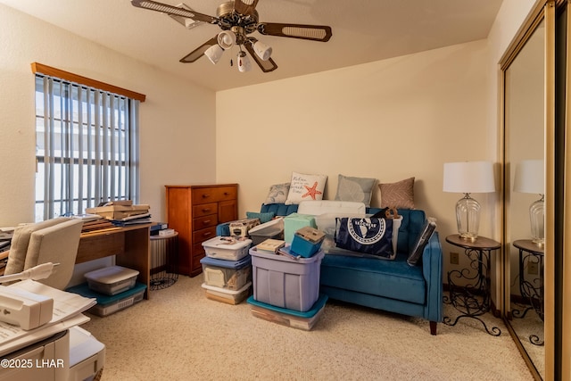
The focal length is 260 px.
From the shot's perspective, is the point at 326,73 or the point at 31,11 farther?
the point at 326,73

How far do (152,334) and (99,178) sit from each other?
1.63 m

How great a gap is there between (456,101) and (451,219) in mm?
1227

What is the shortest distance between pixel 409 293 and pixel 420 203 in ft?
3.89

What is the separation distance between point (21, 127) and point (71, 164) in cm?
43

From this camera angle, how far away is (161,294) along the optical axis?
2650 mm

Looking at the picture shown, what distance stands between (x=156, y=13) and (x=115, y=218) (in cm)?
172

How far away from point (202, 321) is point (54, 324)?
1.63 metres

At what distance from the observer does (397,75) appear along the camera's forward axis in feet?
9.64

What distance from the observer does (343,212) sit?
271 centimetres

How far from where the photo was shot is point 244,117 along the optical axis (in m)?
3.89

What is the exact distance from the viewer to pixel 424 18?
87.5 inches

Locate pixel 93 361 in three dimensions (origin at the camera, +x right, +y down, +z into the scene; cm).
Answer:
(-61, 55, 84)

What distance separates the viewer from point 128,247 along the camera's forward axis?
8.71 ft

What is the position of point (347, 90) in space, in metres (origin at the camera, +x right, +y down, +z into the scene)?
(0.76, -1.22, 3.20)

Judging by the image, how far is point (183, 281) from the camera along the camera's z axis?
2994 millimetres

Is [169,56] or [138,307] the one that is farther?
[169,56]

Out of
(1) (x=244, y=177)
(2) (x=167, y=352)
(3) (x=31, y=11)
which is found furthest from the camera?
(1) (x=244, y=177)

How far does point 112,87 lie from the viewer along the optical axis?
265 centimetres

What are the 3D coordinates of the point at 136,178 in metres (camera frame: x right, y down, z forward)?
(-1.70, -0.14, 2.99)

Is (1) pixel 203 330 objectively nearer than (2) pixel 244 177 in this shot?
Yes

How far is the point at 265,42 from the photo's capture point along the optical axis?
2604 mm

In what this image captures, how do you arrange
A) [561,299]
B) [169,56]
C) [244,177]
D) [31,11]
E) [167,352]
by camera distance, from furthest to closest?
[244,177]
[169,56]
[31,11]
[167,352]
[561,299]
